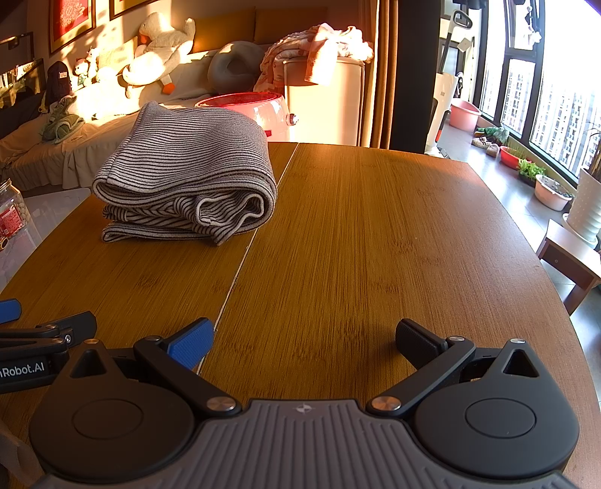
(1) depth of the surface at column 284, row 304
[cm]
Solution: 17.1
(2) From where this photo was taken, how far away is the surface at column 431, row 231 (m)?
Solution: 0.230
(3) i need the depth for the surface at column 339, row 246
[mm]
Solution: 213
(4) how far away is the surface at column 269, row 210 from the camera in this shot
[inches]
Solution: 8.4
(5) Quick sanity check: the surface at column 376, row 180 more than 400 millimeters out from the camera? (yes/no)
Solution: no
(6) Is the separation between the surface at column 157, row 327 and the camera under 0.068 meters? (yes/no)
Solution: no
